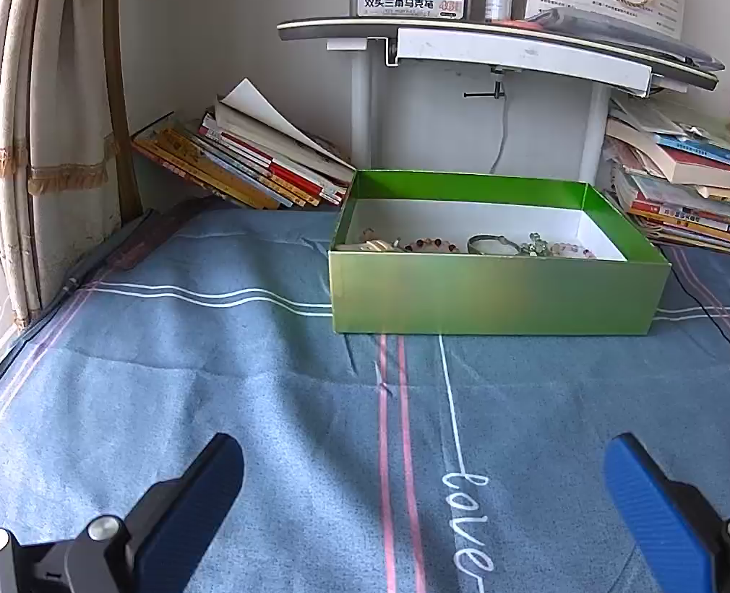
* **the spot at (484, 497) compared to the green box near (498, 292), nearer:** The spot at (484, 497)
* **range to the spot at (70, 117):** 35.8 cm
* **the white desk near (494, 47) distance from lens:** 33.6 cm
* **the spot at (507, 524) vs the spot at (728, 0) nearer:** The spot at (507, 524)
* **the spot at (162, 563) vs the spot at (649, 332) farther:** The spot at (649, 332)
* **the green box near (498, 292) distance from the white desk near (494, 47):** 21.9 cm
